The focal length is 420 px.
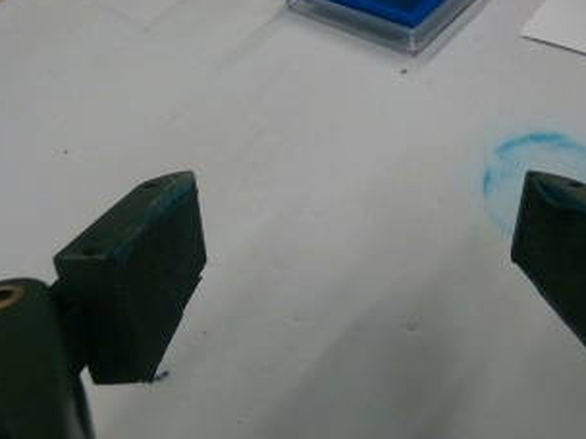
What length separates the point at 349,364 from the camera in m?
0.125

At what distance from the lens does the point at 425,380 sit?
116mm

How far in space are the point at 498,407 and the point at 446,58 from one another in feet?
0.477

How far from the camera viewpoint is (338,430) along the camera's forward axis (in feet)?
0.381

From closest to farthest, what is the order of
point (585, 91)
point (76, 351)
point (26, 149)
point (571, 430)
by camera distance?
point (76, 351) → point (571, 430) → point (585, 91) → point (26, 149)

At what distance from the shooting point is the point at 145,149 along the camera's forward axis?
204 millimetres

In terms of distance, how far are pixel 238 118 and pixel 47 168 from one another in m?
0.097

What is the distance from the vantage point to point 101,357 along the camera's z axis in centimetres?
7.7

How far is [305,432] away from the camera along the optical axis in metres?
0.119

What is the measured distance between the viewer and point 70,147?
22.0cm

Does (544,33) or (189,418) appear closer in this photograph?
(189,418)

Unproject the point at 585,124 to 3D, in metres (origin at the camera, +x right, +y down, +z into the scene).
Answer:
(0.109, -0.036, 0.145)

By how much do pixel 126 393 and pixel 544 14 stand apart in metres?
0.230

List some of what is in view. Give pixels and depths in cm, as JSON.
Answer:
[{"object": "worktop", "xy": [315, 185], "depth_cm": 16.4}]

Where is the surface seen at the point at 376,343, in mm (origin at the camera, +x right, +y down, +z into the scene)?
(26, 38, 126)

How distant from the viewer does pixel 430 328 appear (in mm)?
123

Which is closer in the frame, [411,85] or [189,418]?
[189,418]
